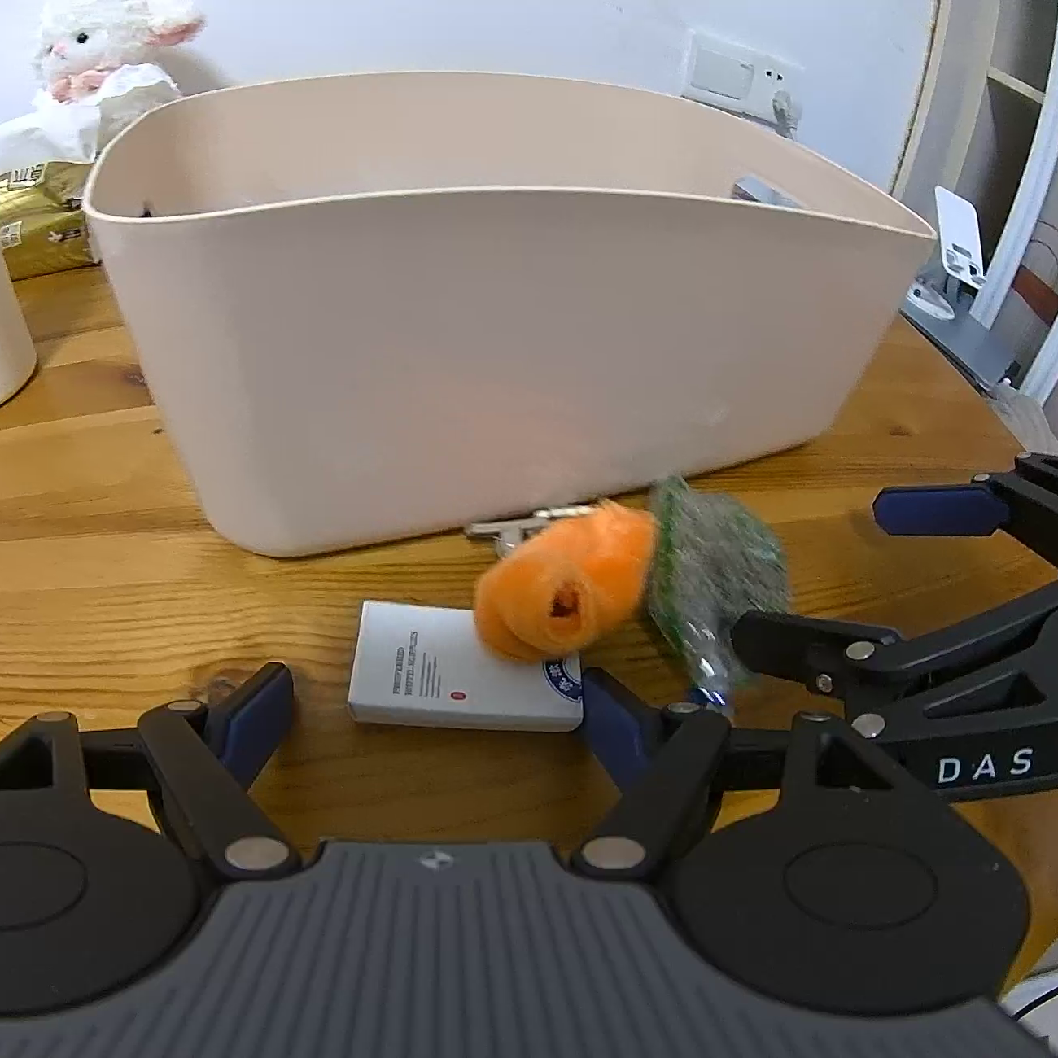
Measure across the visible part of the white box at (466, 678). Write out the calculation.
Actual size ~ 3.0 cm
Edges: (463, 728), (472, 613)
Size in the image = sqrt((472 - 463)**2 + (728 - 613)**2) = 115 px
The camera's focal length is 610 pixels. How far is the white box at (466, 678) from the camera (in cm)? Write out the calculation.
Depth = focal length * actual size / size in the image = 610 * 3.0 / 115 = 15.9 cm
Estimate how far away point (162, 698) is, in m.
0.156
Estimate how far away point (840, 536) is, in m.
0.207
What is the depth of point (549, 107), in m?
0.261
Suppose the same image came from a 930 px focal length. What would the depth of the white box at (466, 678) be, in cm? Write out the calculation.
Depth = focal length * actual size / size in the image = 930 * 3.0 / 115 = 24.3 cm
